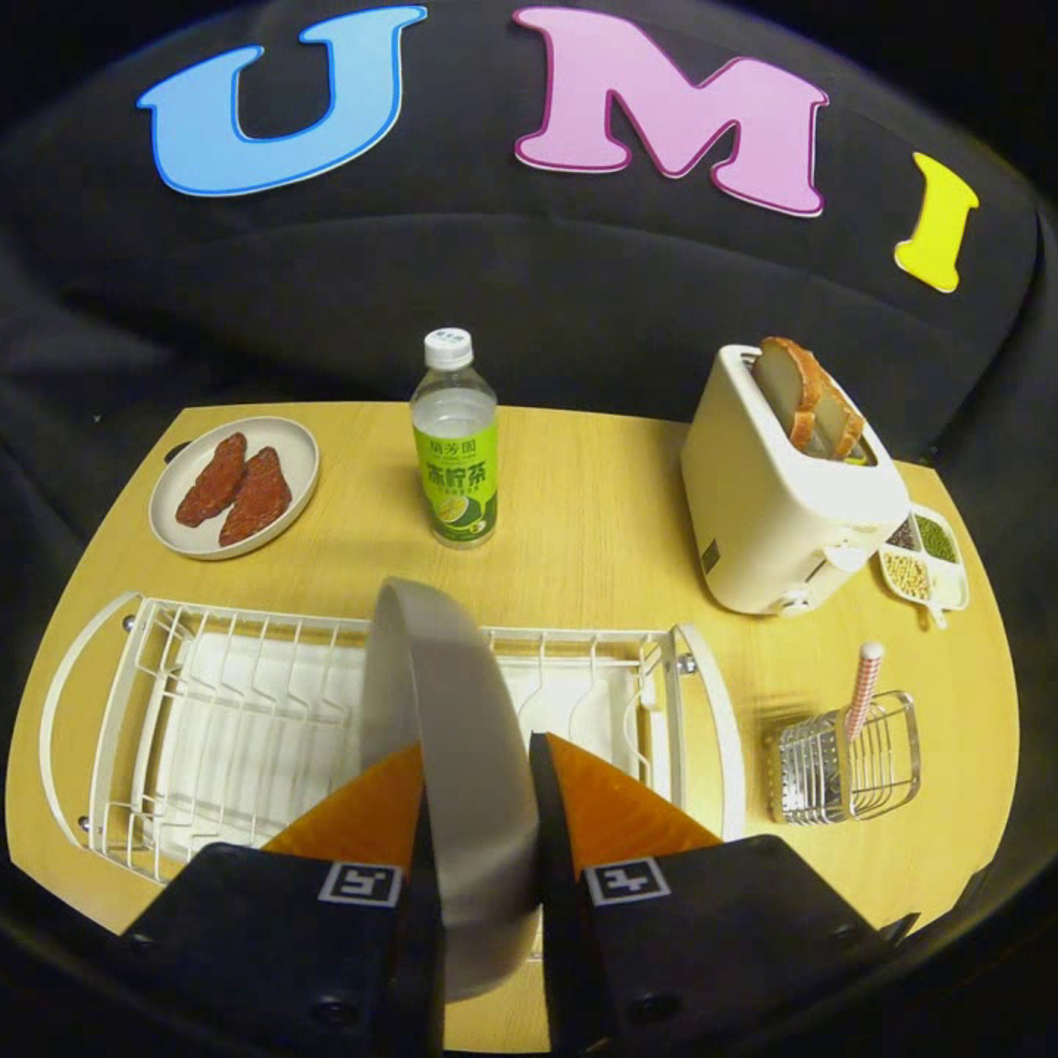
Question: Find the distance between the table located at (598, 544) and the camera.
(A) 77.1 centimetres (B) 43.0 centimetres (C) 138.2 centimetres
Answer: (B) 43.0 centimetres

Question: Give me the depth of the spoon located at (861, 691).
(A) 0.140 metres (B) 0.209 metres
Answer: (B) 0.209 metres

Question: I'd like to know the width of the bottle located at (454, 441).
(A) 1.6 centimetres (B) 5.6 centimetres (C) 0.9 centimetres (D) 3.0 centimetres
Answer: (B) 5.6 centimetres

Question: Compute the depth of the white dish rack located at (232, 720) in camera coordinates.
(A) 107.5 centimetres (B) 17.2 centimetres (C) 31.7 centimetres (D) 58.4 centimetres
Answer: (C) 31.7 centimetres

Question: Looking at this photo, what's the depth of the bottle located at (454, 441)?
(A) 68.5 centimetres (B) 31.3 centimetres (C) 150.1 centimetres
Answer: (B) 31.3 centimetres

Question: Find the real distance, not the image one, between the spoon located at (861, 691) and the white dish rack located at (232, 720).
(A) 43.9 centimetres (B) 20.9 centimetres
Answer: (A) 43.9 centimetres

